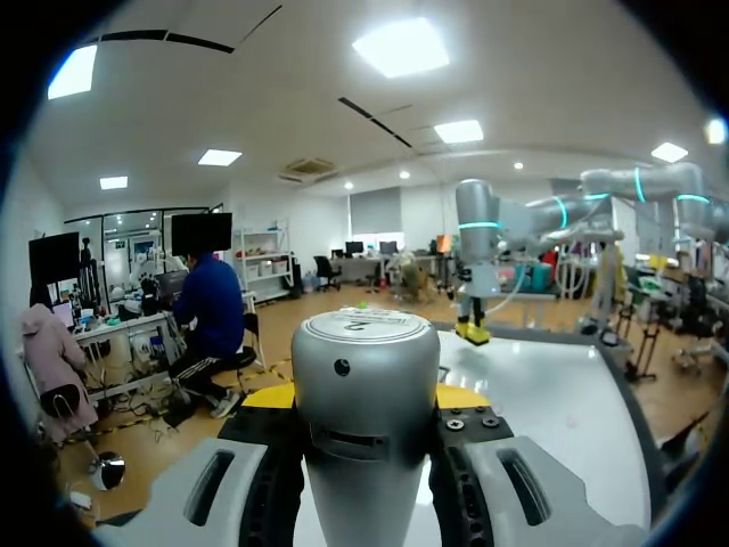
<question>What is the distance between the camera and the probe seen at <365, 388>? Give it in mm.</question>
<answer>65 millimetres</answer>
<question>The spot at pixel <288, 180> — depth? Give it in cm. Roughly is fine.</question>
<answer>459 centimetres</answer>
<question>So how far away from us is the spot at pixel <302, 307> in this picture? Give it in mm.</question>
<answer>4300 millimetres</answer>
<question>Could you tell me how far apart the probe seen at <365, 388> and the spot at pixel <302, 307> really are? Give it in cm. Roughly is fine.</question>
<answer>444 centimetres</answer>
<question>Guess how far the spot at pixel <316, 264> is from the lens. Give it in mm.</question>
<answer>5684 millimetres</answer>
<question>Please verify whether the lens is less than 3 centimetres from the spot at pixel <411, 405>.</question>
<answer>nope</answer>
